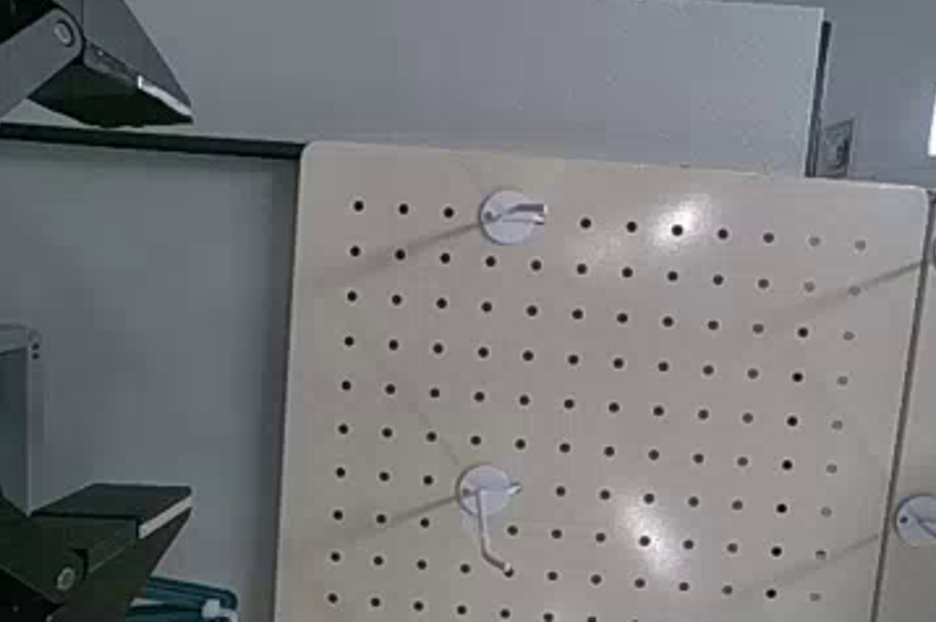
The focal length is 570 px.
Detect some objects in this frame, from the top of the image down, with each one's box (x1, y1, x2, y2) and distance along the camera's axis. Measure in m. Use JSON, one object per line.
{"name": "beige pegboard", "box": [277, 144, 928, 622], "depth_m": 0.363}
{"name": "white pegboard hook", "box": [481, 191, 549, 246], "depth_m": 0.354}
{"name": "white pegboard hook", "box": [458, 465, 523, 575], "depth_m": 0.364}

